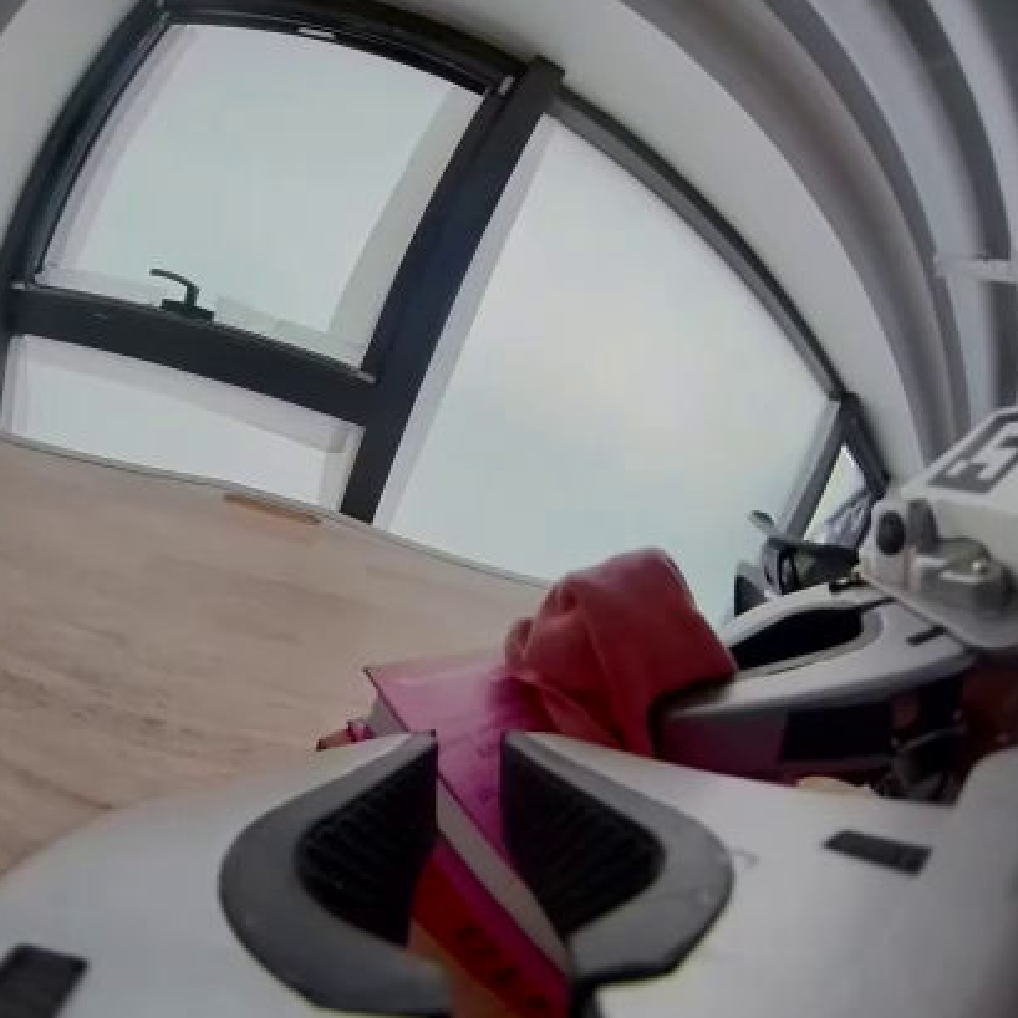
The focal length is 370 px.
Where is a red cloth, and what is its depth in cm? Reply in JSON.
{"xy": [618, 635], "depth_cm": 11.4}
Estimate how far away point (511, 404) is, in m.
0.859
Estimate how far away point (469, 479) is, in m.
0.901
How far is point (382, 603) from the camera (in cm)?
31.9
